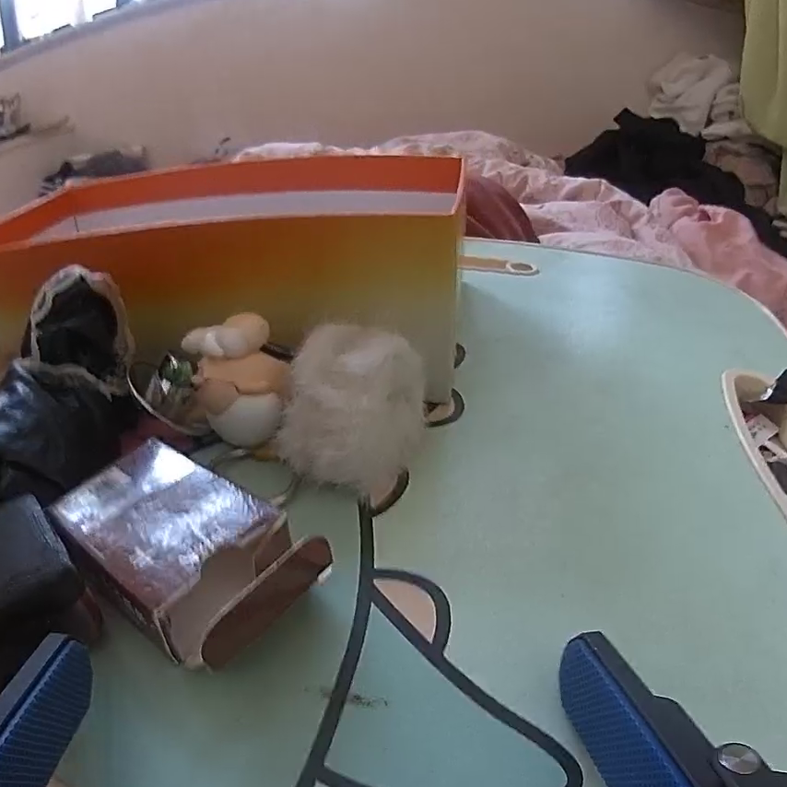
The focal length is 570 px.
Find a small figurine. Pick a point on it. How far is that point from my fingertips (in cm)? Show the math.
Where the fingertips would meet: pixel (324, 635), depth ≈ 12.9 cm
Small figurine: pixel (240, 383), depth ≈ 18.5 cm
Forward = object depth − fingertip depth = 18.5 − 12.9 = 5.6 cm
Right of the fingertips ≈ -2.8 cm
Down from the fingertips ≈ -6.8 cm
Total distance = √(forward² + right² + down²) = √(5.6² + (-2.8)² + (-6.8)²) = 9.2 cm
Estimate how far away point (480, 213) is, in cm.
38.5
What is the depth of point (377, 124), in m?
1.250
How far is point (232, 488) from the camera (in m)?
0.139
